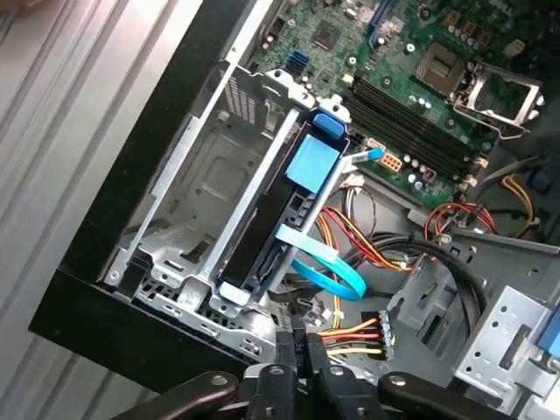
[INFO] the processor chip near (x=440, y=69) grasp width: 41 millimetres
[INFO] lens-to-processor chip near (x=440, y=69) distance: 332 millimetres
